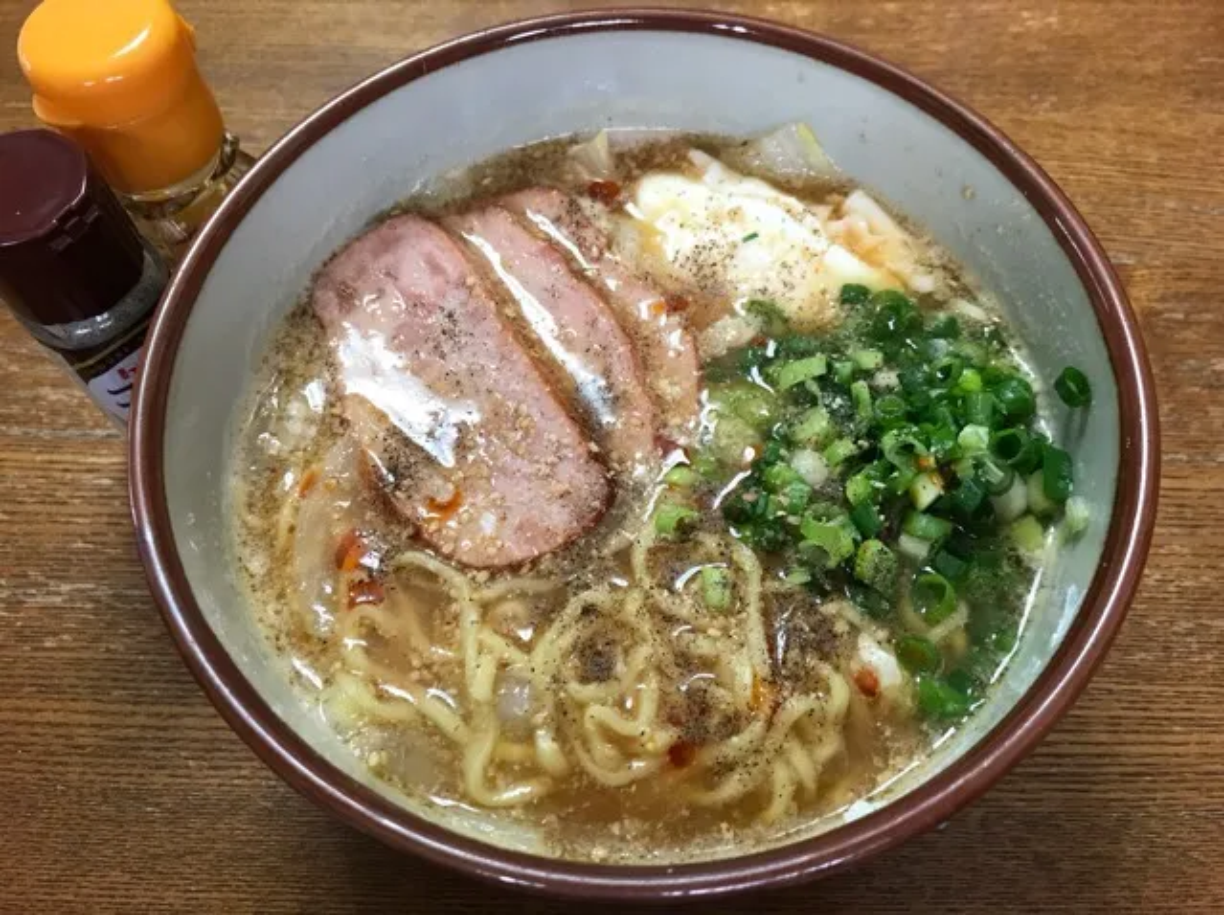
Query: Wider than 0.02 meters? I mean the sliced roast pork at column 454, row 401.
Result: Yes
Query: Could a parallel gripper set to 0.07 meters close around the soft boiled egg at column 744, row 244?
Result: Yes
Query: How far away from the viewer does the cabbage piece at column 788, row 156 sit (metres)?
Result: 0.371
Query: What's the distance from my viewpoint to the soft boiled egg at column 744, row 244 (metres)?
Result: 0.359
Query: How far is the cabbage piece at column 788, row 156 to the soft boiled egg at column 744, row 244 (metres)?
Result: 0.026
